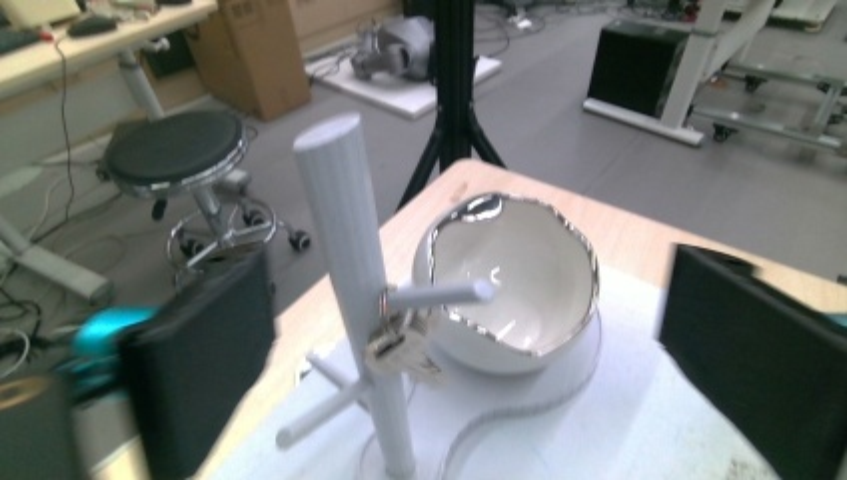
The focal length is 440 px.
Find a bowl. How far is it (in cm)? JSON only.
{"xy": [504, 241], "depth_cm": 34.7}
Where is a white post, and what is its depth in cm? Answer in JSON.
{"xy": [330, 155], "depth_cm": 11.6}
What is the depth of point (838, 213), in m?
1.391
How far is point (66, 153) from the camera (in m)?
1.926
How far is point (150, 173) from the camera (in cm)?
94.4
